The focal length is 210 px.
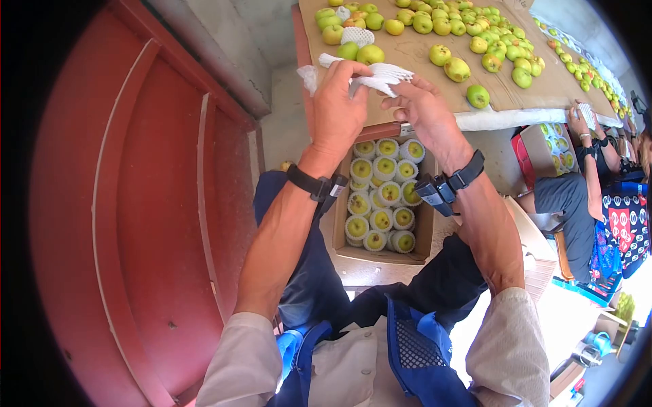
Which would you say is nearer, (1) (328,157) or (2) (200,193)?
(1) (328,157)

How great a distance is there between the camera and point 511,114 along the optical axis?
37.7cm

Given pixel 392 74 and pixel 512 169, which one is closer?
pixel 392 74

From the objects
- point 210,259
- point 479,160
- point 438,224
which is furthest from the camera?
point 438,224

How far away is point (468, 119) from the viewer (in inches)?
15.16

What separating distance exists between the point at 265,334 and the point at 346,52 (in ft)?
1.92

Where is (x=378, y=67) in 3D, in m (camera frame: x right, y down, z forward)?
(0.049, -0.218, 0.261)

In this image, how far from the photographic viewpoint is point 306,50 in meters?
0.47

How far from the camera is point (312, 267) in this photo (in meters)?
0.37

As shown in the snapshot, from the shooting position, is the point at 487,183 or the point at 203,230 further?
the point at 203,230

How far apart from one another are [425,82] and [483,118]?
24.5 centimetres

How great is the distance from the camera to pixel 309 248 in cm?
35.7

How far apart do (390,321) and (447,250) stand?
0.19 meters

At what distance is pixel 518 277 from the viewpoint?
9.20 inches

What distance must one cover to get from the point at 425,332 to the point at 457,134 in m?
0.30

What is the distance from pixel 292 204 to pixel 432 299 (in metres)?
0.34

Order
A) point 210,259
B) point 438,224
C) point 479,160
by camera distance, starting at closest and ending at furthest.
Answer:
1. point 479,160
2. point 210,259
3. point 438,224

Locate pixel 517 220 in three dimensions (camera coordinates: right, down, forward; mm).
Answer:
(600, 37, 544)

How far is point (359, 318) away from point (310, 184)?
1.060 feet

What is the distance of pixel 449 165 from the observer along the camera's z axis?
26.6cm

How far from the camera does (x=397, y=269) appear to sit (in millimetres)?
781

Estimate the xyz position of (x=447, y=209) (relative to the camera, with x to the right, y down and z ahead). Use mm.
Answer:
(154, -2, 289)

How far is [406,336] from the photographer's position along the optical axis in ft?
0.87
